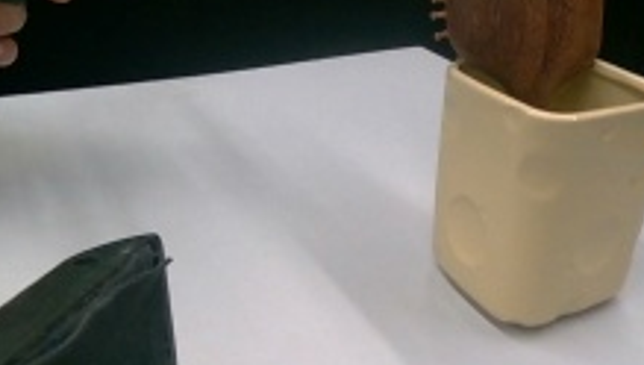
### Need depth of the point at 242,183 from the camera.
approx. 427mm

### What's the camera depth reading for the point at 580,136?
approx. 238mm

### What's the camera depth reading for the point at 172,257?
approx. 354mm

### What is the distance between the camera and the point at 354,213?
approx. 391mm

